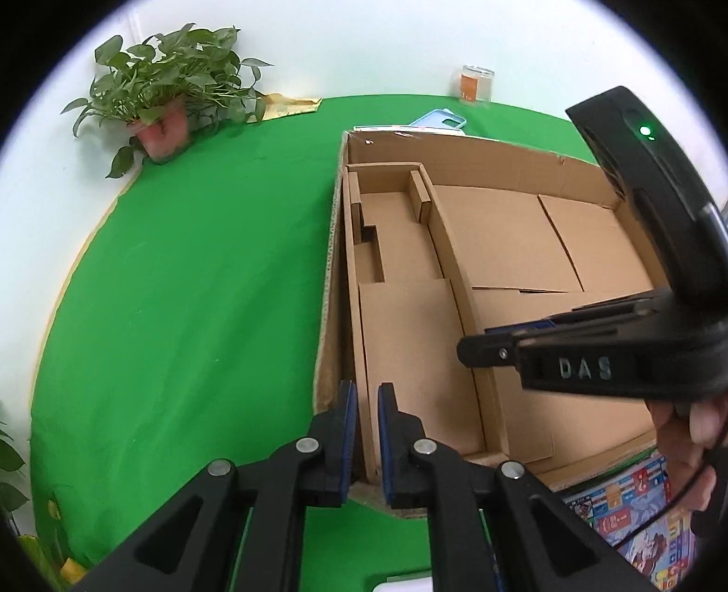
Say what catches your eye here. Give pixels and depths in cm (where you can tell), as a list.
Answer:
- pink pot (171, 136)
- orange label (468, 87)
- green cloth-covered table (202, 290): 30.0 cm

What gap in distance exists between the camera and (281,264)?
0.316 m

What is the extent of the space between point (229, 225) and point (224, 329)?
0.166 metres

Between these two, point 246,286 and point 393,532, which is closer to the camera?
point 393,532

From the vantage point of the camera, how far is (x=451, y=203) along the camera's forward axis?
32.8cm

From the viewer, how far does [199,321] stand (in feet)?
0.912

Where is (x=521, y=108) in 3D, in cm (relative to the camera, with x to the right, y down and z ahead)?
(47.9, -58.7, 64.5)

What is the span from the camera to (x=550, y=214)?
32.0 cm

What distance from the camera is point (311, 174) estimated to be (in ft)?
1.366

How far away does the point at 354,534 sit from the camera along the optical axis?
0.168 m

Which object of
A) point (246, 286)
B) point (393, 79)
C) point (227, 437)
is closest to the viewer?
point (227, 437)

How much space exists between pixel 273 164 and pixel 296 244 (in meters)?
0.213

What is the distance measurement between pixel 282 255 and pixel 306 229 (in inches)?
1.90

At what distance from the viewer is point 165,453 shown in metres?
0.198

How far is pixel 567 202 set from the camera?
0.339 metres

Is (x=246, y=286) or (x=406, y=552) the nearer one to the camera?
(x=406, y=552)

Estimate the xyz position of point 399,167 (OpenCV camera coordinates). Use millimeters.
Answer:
(38, -138, 285)

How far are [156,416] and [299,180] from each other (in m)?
0.371
